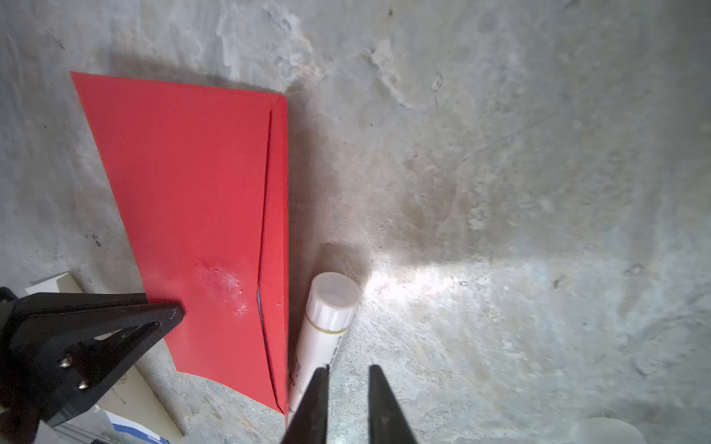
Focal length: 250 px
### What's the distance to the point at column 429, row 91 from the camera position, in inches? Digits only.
3.6

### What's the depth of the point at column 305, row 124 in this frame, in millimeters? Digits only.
112

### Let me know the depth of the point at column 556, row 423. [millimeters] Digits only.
125

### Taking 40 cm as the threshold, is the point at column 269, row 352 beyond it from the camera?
No

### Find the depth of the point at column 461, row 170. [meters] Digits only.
0.098

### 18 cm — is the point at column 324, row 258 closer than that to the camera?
Yes

